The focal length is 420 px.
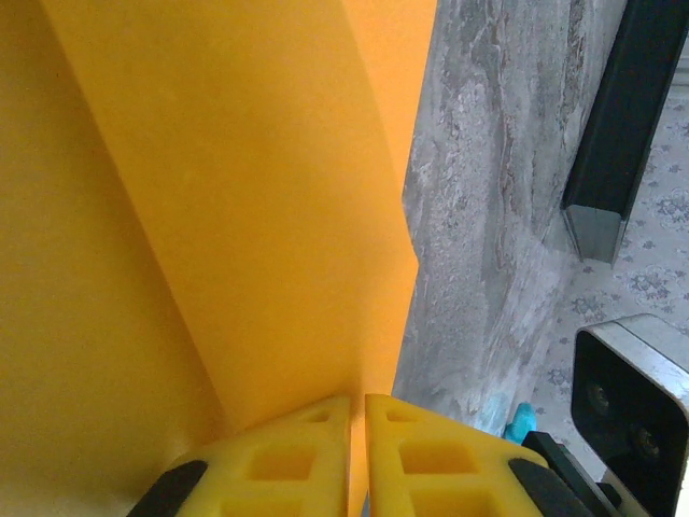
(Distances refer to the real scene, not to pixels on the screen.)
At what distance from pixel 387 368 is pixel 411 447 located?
4.4 cm

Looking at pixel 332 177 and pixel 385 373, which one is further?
pixel 385 373

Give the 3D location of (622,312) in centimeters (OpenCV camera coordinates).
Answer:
(39.0, 7.7, 59.8)

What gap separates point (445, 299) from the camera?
0.163 metres

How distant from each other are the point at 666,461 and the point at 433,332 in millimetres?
78

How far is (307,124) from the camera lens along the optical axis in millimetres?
70

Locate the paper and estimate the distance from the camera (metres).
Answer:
[216,215], 0.062 metres

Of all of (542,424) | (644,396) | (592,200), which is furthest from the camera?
(542,424)

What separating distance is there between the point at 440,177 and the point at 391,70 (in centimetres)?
4.7

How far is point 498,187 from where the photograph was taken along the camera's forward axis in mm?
179

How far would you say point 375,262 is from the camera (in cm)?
9.4

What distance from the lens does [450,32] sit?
107 millimetres

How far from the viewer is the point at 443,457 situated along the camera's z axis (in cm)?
7.0

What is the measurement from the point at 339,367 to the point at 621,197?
0.995 ft

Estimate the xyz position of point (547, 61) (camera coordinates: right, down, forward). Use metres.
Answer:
(0.088, -0.088, 0.187)

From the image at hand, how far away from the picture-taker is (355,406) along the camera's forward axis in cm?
9.9

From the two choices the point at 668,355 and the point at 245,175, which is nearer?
the point at 245,175

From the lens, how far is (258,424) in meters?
0.081
